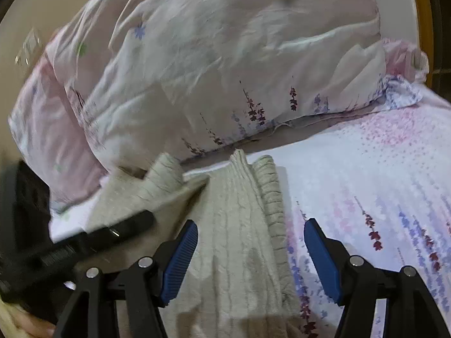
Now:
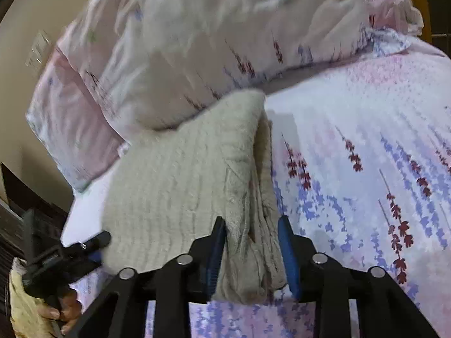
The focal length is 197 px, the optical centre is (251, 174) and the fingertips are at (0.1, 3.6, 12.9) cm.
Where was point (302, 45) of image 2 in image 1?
[320, 94]
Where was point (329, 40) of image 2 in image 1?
[349, 91]
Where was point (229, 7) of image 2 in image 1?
[251, 41]
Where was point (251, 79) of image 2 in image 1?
[259, 126]
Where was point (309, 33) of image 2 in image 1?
[332, 82]
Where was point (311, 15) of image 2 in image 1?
[336, 61]
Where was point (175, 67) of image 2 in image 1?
[175, 103]
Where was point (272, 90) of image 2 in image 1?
[282, 143]
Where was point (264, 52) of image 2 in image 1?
[280, 99]
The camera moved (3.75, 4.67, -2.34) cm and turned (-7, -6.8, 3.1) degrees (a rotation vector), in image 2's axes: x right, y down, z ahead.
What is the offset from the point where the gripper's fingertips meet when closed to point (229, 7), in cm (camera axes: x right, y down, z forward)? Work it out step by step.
Same point in image 1: (251, 41)
Lens distortion: too large to triangulate
Estimated depth ≈ 17.0 cm
Right of the camera ≈ -2.7 cm
Down from the camera ≈ -20.1 cm
Offset = (right, down, depth) - fingertips = (-2.7, -20.1, 17.0) - (0.1, 3.6, 12.9) = (-2.8, -23.7, 4.1) cm
Between the fingers? no
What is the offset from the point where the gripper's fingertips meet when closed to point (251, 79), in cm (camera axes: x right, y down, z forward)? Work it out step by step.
Same point in image 1: (259, 126)
Lens distortion: small
Corrected for the turn = (259, 126) rotated by (7, 6.8, -3.1) degrees = (280, 98)
Parallax in x = 280 - 251 = 29 px
Pixels from centre = 280 - 251 = 29 px
Depth = (focal length * move right - pixels from centre * move ahead) / parallax = (197 * 3.75 - 29 * (-2.34)) / 29 = (738.75 - (-67.86)) / 29 = 806.61 / 29 = 27.8 cm
Right of the camera ≈ 0.0 cm
Down from the camera ≈ -14.7 cm
Offset = (right, down, depth) - fingertips = (0.0, -14.7, 27.8) - (0.1, 3.6, 12.9) = (-0.1, -18.3, 14.9) cm
Between the fingers? no
